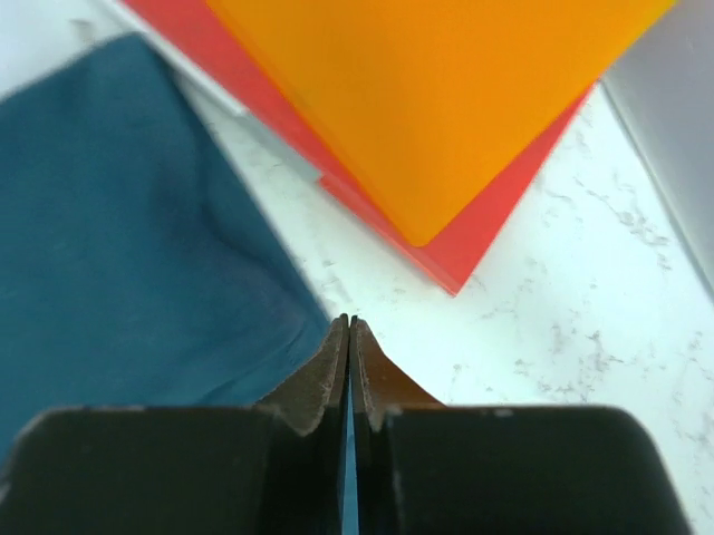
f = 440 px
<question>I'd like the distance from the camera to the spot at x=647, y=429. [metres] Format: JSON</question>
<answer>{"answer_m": 0.273}</answer>
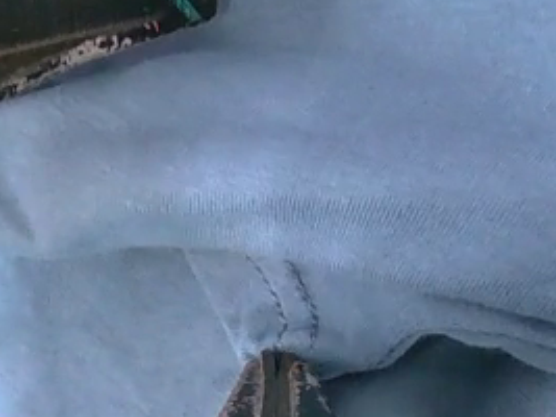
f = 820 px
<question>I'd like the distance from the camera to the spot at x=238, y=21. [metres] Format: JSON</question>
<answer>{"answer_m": 0.152}</answer>
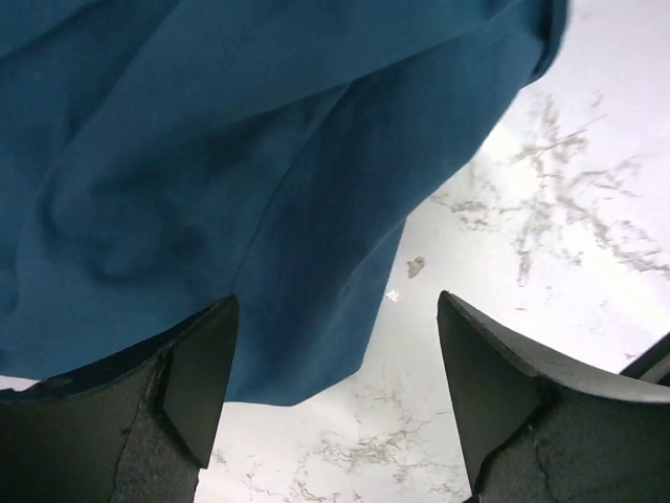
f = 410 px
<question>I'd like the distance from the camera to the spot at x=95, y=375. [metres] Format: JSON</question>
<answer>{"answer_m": 0.077}</answer>
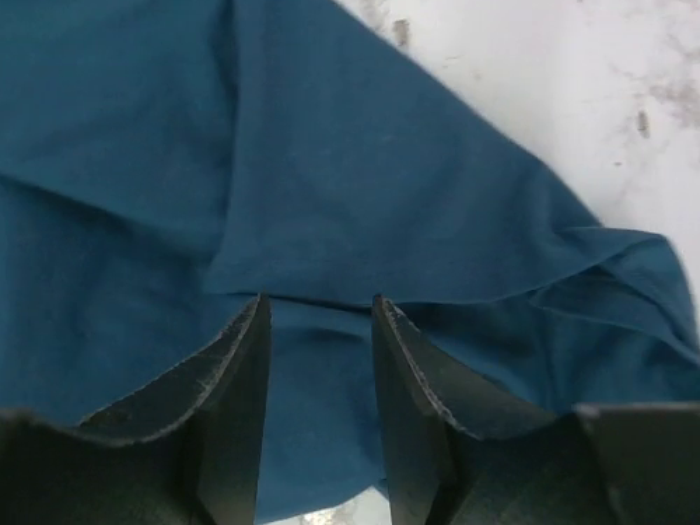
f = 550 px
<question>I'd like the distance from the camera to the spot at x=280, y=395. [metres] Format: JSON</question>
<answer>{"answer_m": 0.222}</answer>
